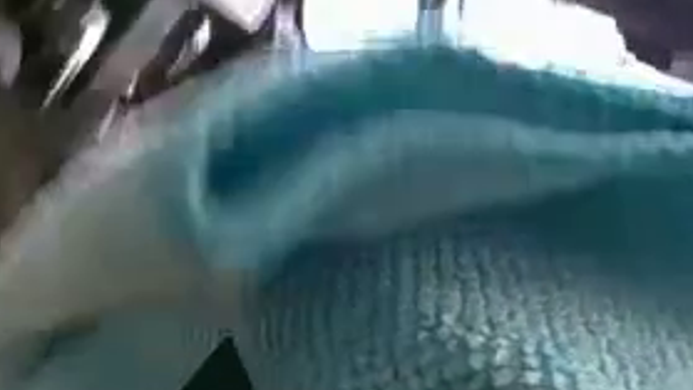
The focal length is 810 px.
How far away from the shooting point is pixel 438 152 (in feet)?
0.264

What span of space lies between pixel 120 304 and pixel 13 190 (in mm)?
139

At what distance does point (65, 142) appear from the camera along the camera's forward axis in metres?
0.221

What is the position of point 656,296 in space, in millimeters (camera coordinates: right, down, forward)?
(30, 10, 84)

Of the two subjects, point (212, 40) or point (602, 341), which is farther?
point (212, 40)

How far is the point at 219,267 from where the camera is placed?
0.079 meters

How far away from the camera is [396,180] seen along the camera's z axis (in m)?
0.080

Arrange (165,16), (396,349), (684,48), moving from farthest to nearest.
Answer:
(684,48)
(165,16)
(396,349)

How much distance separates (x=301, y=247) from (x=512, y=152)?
0.88 inches

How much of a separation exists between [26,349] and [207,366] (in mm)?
26

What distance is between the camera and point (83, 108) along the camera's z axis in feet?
0.739

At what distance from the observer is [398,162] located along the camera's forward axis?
0.080 metres

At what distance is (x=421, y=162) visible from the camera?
0.263ft

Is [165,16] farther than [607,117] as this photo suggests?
Yes

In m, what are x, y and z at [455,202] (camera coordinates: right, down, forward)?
(0.010, 0.001, 0.081)

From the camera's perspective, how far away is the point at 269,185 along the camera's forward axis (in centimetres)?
8.2

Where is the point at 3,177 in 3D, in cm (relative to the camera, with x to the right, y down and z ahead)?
(-9.5, -0.5, 21.1)

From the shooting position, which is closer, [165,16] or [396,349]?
[396,349]

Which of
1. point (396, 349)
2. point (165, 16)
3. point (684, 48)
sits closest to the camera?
point (396, 349)

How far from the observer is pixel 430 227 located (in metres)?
0.082

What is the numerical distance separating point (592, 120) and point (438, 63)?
0.016 meters
